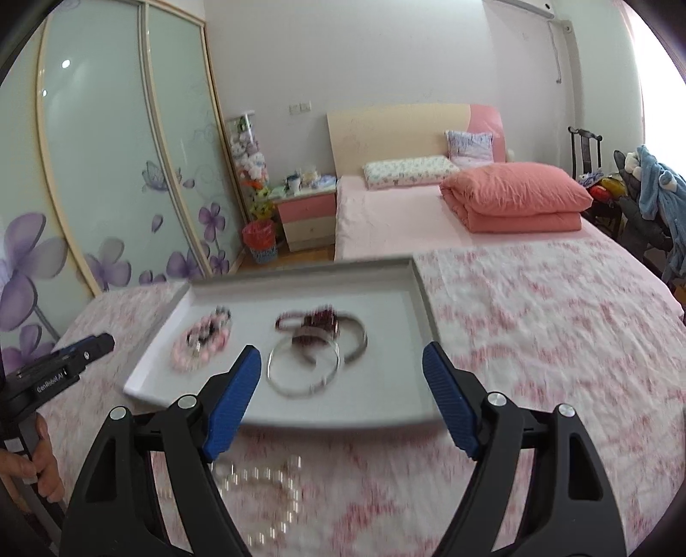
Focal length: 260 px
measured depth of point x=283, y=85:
1.7 metres
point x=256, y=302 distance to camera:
0.3 metres
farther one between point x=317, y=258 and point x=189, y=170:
point x=317, y=258
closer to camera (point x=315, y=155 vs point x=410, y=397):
point x=410, y=397
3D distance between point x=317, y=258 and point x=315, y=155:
0.9 metres
